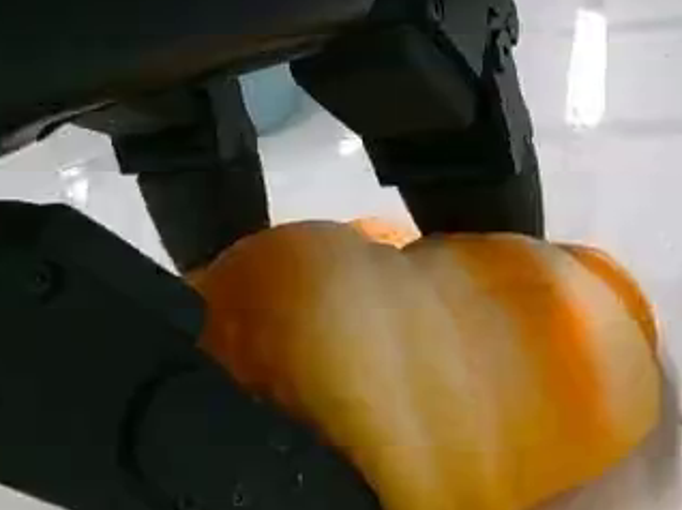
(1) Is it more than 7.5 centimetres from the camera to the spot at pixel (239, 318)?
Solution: yes
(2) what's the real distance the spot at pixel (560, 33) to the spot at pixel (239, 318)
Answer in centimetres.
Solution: Around 25.6 centimetres, point to point.
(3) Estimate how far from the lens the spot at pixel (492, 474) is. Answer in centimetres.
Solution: That's 13.1 centimetres.
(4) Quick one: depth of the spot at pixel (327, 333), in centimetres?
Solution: Depth: 12.1 centimetres.
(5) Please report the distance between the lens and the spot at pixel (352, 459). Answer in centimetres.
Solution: The camera is 12.3 centimetres from the spot at pixel (352, 459).
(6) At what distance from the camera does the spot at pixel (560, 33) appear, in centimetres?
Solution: The spot at pixel (560, 33) sits about 33.7 centimetres away.
